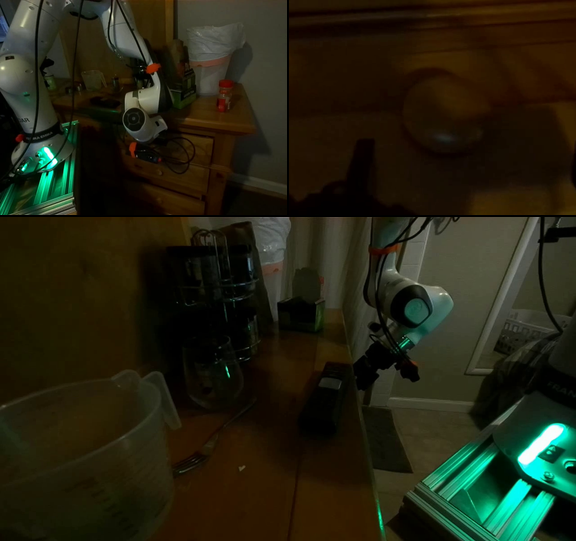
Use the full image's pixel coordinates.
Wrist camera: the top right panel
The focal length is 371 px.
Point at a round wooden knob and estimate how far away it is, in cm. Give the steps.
Pixel: (444, 113)
Edge pixels: (404, 101), (482, 126)
Apparent size = √((482 − 404)² + (126 − 101)²) = 82 px
Actual size ≈ 4.2 cm
Depth = focal length × actual size / apparent size = 371 × 4.2 / 82 = 19.0 cm
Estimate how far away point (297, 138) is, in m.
0.191
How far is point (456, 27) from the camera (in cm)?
24.3
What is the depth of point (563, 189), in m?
0.179
